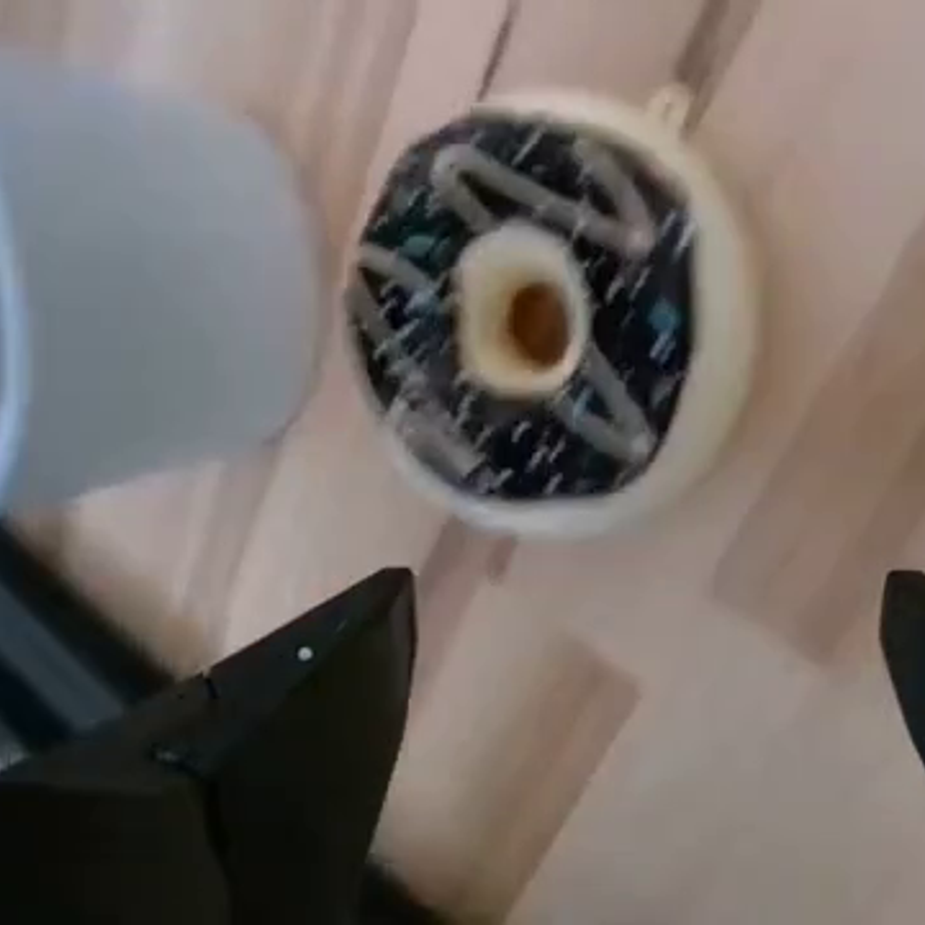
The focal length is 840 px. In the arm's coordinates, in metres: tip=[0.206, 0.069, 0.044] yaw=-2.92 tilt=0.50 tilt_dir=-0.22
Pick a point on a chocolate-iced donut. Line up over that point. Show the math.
Chocolate-iced donut: pixel (546, 325)
Spot straight below the gripper: (757, 537)
Gap right in the image ≈ -0.031 m
Gap up in the image ≈ 0.039 m
Image right, in the arm's axes = (cos(yaw), sin(yaw)) = (cos(-2.92), sin(-2.92)) = (-0.976, -0.220)
Image up, in the arm's axes = (-sin(yaw), cos(yaw)) = (0.220, -0.976)
Move = gap right · image right + gap up · image up = -0.031 · (-0.976, -0.220) + 0.039 · (0.220, -0.976) = (0.039, -0.031) m
New position = tip + move = (0.206, 0.069) + (0.039, -0.031) = (0.245, 0.038) m
Distance to move = √(0.039² + (-0.031)²) = 0.050 m
Already lined up (within 0.02 m)? 0.050 ≥ 0.02, so no
